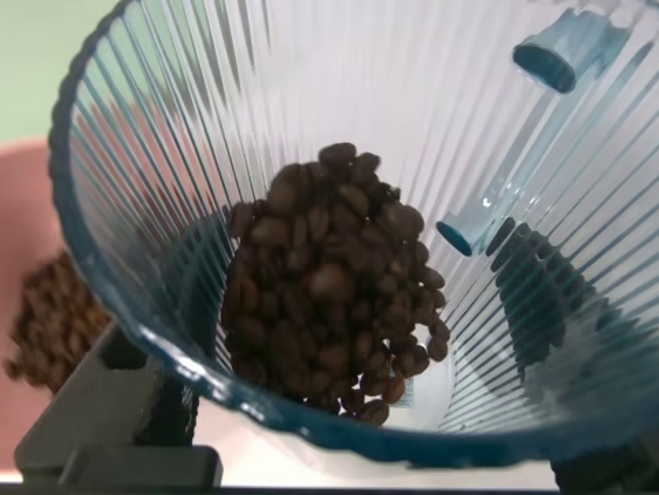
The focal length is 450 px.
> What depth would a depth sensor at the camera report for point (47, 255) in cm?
That's 25.2 centimetres.
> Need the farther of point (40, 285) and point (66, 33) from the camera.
Point (66, 33) is deeper.
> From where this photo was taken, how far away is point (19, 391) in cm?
I'd estimate 22.5 centimetres.
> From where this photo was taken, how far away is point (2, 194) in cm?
Depth: 22.4 centimetres.
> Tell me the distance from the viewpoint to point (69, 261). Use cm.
25.0 centimetres from the camera.
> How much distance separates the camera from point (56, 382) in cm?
Point (56, 382) sits about 22.8 centimetres away.
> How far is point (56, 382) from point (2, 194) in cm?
About 10.1 centimetres.
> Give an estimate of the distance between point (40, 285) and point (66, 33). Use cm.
That's roughly 17.8 centimetres.
